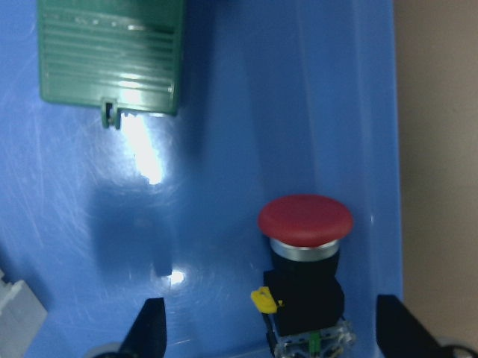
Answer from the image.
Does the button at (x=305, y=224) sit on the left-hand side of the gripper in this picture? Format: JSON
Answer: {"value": false}
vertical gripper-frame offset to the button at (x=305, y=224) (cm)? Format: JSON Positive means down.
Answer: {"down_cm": -4.2}
